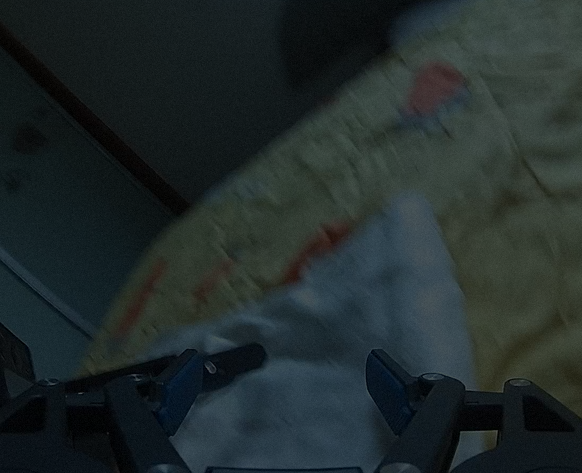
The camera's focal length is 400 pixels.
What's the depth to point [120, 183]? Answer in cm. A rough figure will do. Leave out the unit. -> 152
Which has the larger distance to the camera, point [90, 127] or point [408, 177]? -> point [90, 127]
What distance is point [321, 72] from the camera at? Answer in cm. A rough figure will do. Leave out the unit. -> 132
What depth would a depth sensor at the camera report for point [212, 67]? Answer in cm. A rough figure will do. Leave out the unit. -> 137
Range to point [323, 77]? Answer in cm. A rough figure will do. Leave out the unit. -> 133
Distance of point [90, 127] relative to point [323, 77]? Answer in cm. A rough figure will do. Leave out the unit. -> 99
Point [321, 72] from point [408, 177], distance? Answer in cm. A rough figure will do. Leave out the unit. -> 112
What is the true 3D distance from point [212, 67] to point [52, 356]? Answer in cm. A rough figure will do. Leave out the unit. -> 112
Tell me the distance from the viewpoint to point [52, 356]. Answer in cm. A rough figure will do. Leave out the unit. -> 90
